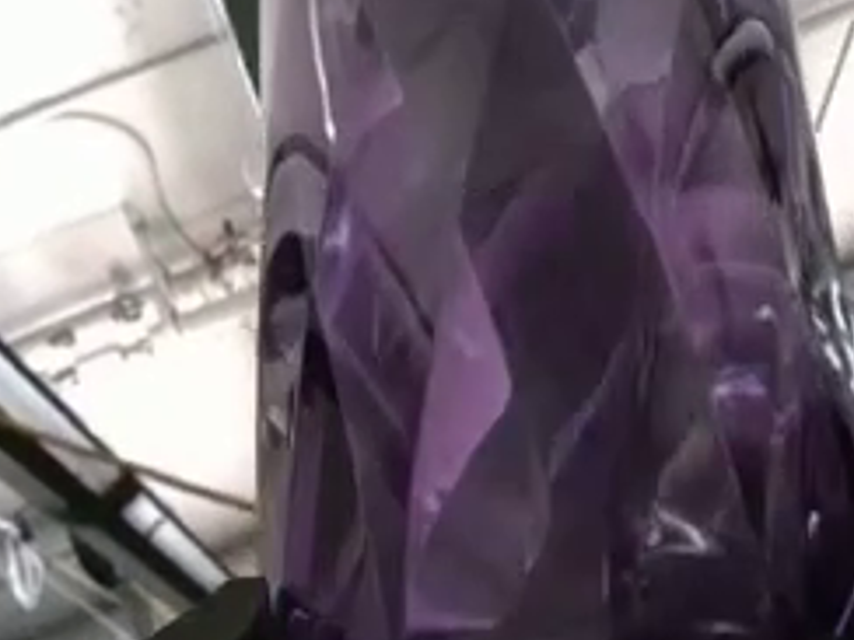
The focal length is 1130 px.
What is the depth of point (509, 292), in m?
0.094
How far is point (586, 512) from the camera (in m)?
0.089
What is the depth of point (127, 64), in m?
2.408
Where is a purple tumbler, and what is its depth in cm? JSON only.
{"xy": [575, 533], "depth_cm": 8.9}
